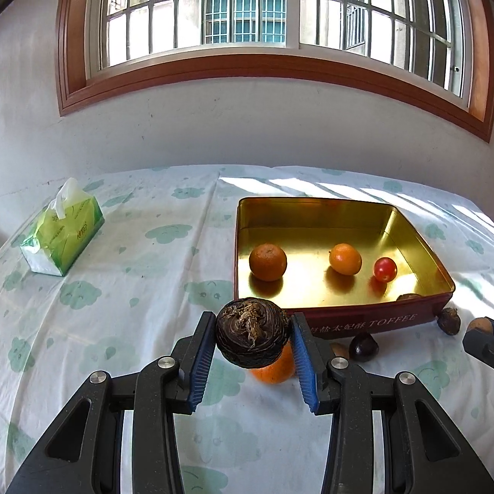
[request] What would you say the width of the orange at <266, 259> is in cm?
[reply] Approximately 3.9 cm.
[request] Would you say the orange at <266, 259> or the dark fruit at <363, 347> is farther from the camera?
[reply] The orange.
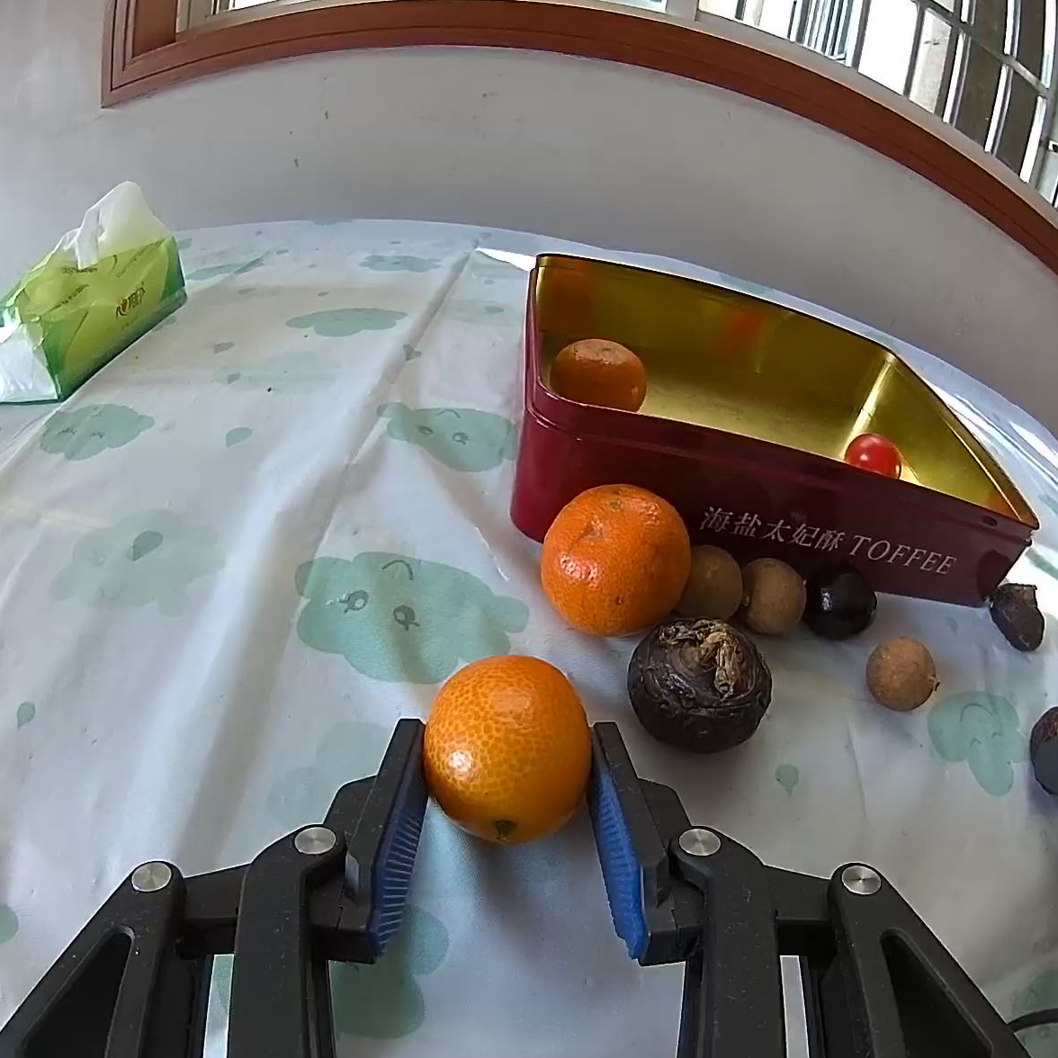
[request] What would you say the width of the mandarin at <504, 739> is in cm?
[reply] Approximately 3.2 cm.
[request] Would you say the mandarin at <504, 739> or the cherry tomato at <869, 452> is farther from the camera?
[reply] The cherry tomato.
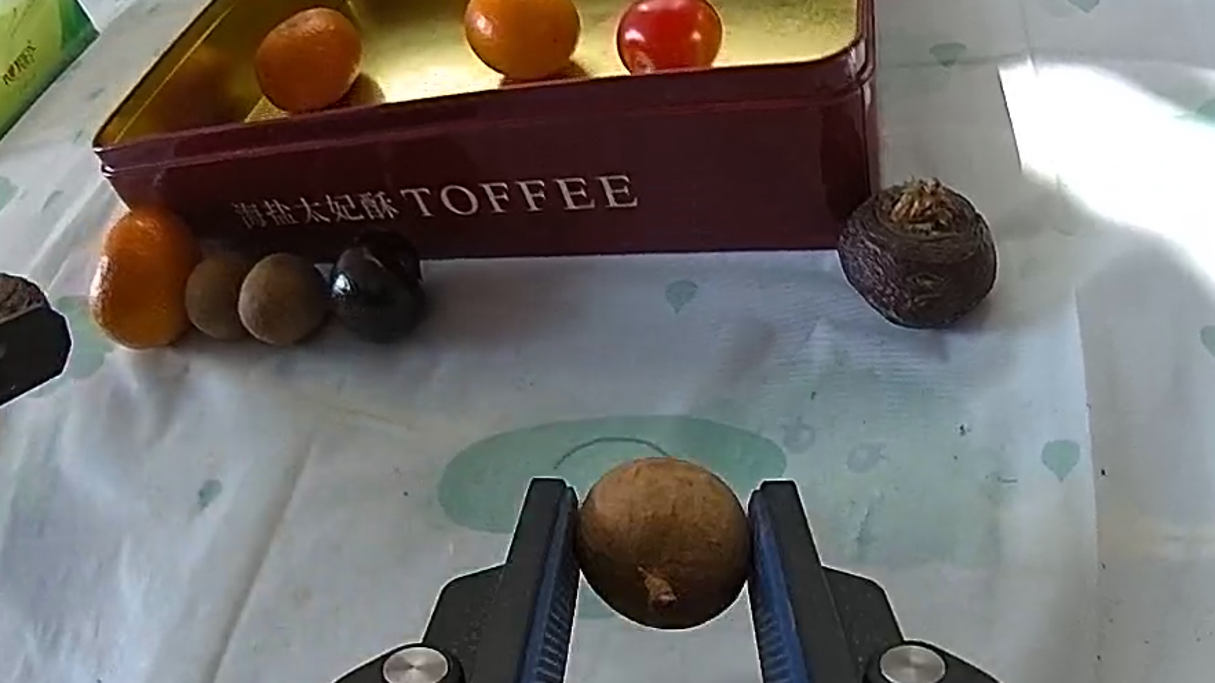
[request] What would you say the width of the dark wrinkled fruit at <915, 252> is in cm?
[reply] Approximately 3.2 cm.
